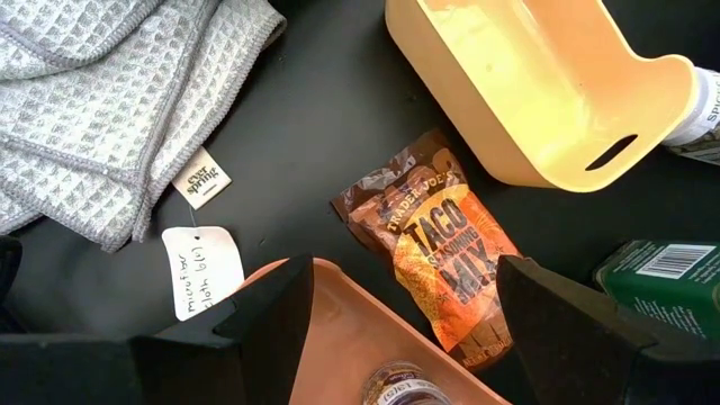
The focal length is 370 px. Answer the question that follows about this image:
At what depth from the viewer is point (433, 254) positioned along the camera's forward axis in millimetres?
202

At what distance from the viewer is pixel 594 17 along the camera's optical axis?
0.659ft

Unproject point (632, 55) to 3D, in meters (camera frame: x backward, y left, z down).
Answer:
(-0.197, -0.147, -0.082)

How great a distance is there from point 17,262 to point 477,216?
0.785ft

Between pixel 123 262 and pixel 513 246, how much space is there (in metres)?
0.210

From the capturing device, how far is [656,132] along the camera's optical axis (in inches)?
6.97

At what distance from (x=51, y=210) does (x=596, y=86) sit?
0.306 m

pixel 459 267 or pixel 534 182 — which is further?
pixel 459 267

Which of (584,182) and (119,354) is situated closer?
(119,354)

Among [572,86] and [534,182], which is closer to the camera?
[534,182]

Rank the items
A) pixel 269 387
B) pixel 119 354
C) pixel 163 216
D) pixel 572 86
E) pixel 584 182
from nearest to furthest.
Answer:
pixel 119 354 < pixel 269 387 < pixel 584 182 < pixel 163 216 < pixel 572 86

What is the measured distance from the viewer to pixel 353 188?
20.6 cm

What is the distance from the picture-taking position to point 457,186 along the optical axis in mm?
210

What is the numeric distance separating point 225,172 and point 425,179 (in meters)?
0.111

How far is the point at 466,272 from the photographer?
20.1 cm

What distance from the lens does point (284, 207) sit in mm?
202

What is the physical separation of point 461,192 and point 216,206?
13.7cm

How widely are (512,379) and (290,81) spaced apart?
0.724 feet

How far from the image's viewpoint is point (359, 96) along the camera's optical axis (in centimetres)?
21.2

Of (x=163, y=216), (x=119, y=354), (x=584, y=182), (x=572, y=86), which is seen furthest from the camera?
(x=572, y=86)

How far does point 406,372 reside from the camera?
18.8 centimetres

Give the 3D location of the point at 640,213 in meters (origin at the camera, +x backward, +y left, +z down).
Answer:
(-0.240, -0.185, 0.004)

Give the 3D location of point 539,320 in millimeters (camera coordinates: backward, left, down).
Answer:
(-82, -40, 26)
